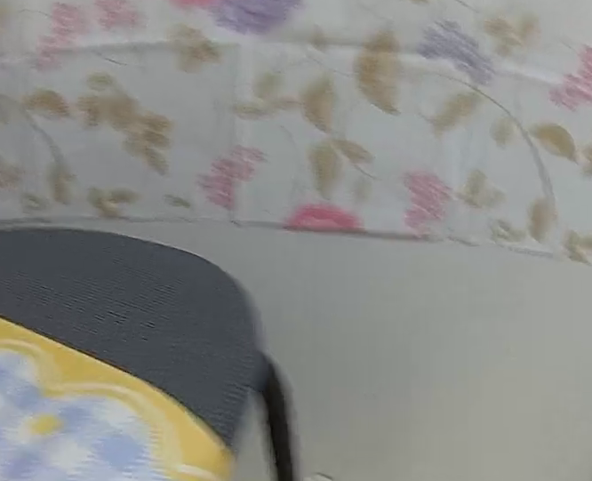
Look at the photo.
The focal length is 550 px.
The distance between the lens and point (x=185, y=460) is 0.208 m.
Looking through the camera, point (x=341, y=209) is about 0.549 m away.
From the camera's viewpoint, the farther of point (x=484, y=426) and point (x=4, y=284) is point (x=484, y=426).
Looking through the camera, point (x=567, y=338) is about 0.593 m away.
Point (x=435, y=28) sits 0.469 m from the camera.
The camera's distance to point (x=480, y=293) comes out to 0.577 m.
The distance separating point (x=567, y=338) and point (x=435, y=28) is roughly 0.388 m.
